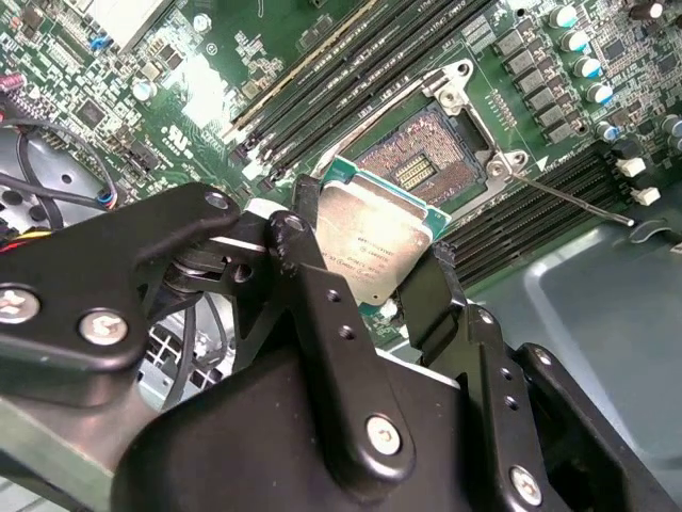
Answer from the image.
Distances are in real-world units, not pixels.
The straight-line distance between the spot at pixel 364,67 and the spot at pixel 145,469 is 0.190 meters.
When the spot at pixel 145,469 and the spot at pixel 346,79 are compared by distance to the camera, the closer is the spot at pixel 145,469.
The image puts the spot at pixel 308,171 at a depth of 0.230 meters.
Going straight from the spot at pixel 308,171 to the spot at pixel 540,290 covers 0.148 meters.
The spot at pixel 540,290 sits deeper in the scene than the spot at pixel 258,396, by 0.174 meters.
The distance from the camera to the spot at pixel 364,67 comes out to 0.198 meters.
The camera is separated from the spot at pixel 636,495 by 0.079 meters.
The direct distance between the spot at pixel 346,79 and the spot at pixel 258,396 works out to 0.173 meters.
